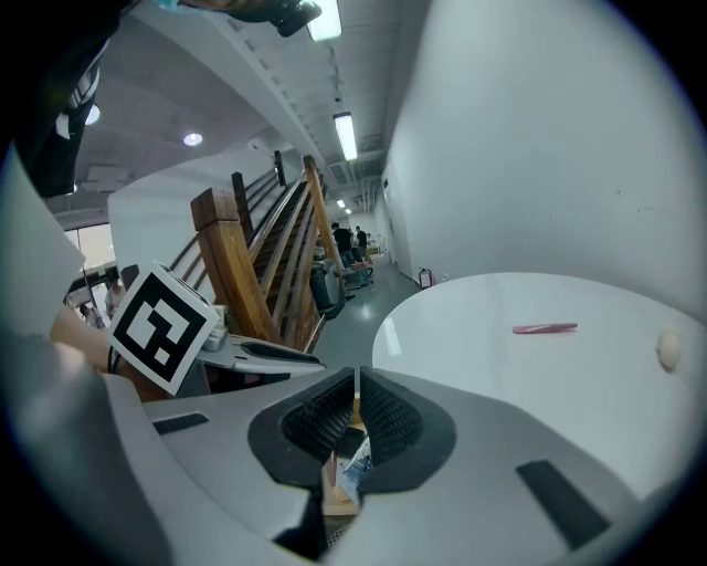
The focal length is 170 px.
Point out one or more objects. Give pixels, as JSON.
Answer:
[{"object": "pink hair clip", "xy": [544, 327]}]

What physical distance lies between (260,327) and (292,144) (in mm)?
2558

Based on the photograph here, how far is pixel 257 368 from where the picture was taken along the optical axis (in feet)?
0.391

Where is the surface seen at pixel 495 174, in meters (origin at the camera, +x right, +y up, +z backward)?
(0.628, 0.512, -0.544)

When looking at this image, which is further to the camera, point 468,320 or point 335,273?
point 335,273

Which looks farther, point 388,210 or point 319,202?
point 388,210

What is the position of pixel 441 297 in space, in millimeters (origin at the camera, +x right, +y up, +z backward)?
(202, -27, -378)

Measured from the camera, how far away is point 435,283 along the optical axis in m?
1.757

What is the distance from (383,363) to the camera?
22.8 cm

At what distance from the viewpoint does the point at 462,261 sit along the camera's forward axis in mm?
1100

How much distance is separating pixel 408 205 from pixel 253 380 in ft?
8.139

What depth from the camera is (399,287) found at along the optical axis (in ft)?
9.257

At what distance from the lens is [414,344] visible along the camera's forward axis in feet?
0.827

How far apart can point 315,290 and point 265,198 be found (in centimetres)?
319.6

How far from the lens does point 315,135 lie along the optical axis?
6.823ft

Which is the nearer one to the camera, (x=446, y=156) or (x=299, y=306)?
(x=446, y=156)

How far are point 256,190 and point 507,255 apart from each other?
442.6 centimetres

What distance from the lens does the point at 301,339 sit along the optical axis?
144.8 centimetres
